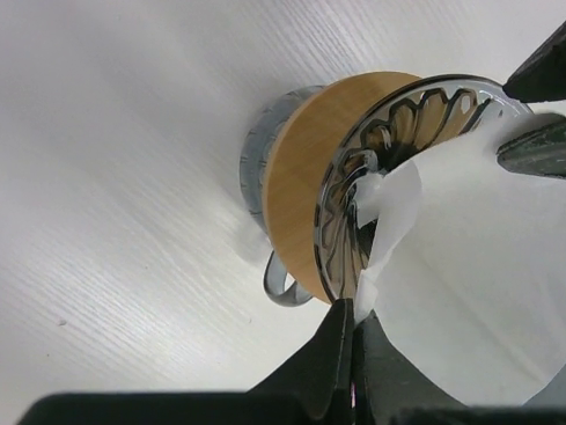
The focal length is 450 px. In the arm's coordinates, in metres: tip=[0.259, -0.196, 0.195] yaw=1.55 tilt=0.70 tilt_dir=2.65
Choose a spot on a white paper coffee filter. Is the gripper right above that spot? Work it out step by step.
White paper coffee filter: pixel (482, 281)
Going straight down, the gripper lands at: (300, 256)
Error right in the picture ≈ 0.059 m
Error up in the picture ≈ -0.002 m
Picture right, in the arm's axes = (cos(yaw), sin(yaw)) = (cos(1.55), sin(1.55)) = (0.021, 1.000)
Picture up, in the arm's axes = (-sin(yaw), cos(yaw)) = (-1.000, 0.021)
Move = error right * picture right + error up * picture up = 0.059 * (0.021, 1.000) + (-0.002) * (-1.000, 0.021) = (0.003, 0.059) m
Target = tip + move = (0.259, -0.196) + (0.003, 0.059) = (0.262, -0.137) m
Length of the move = sqrt(0.003^2 + 0.059^2) = 0.059 m
Lined up (within 0.02 m)? 0.059 >= 0.02, so no
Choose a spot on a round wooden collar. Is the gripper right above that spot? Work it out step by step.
Round wooden collar: pixel (304, 147)
Going straight down, the gripper lands at: (300, 256)
Error right in the picture ≈ 0.003 m
Error up in the picture ≈ 0.050 m
Picture right, in the arm's axes = (cos(yaw), sin(yaw)) = (cos(1.55), sin(1.55)) = (0.021, 1.000)
Picture up, in the arm's axes = (-sin(yaw), cos(yaw)) = (-1.000, 0.021)
Move = error right * picture right + error up * picture up = 0.003 * (0.021, 1.000) + 0.050 * (-1.000, 0.021) = (-0.050, 0.004) m
Target = tip + move = (0.259, -0.196) + (-0.050, 0.004) = (0.209, -0.192) m
Length of the move = sqrt((-0.050)^2 + 0.004^2) = 0.050 m
Lined up (within 0.02 m)? 0.050 >= 0.02, so no
